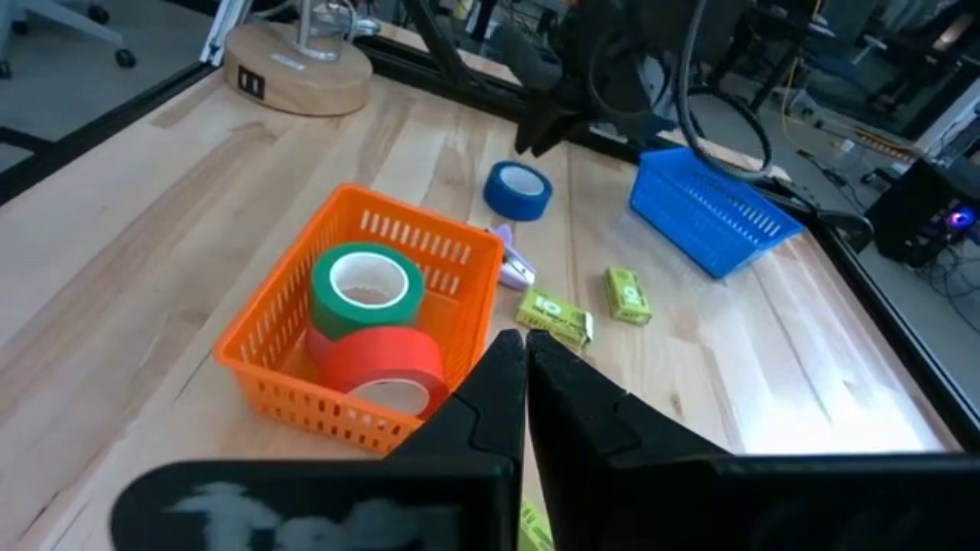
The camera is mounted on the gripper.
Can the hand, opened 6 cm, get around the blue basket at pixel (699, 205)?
No.
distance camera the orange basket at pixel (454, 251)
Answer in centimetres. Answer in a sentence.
In this image, the depth of the orange basket at pixel (454, 251) is roughly 33.2 cm.
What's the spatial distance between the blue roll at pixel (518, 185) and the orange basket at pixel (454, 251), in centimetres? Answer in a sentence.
The segment joining the blue roll at pixel (518, 185) and the orange basket at pixel (454, 251) has a length of 14.1 cm.
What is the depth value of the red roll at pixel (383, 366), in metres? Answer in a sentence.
The depth of the red roll at pixel (383, 366) is 0.221 m.
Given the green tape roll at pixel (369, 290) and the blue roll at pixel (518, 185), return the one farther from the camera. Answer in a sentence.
Checking the green tape roll at pixel (369, 290) against the blue roll at pixel (518, 185), the farther from the camera turns out to be the blue roll.
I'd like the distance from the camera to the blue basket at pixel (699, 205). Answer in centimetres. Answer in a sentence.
The depth of the blue basket at pixel (699, 205) is 47.5 cm.
